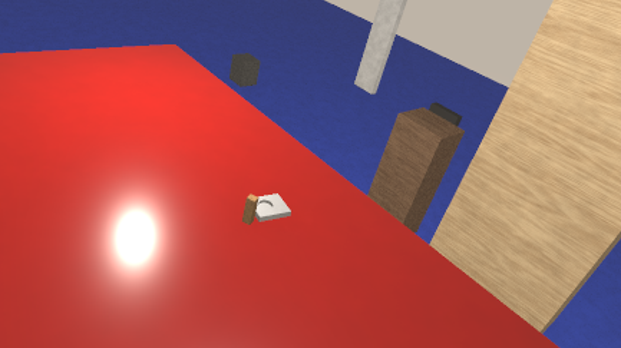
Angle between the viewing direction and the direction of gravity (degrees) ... 57 deg
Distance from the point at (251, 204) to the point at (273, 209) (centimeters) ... 6.4 cm
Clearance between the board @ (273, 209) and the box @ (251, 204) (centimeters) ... 0.8 cm
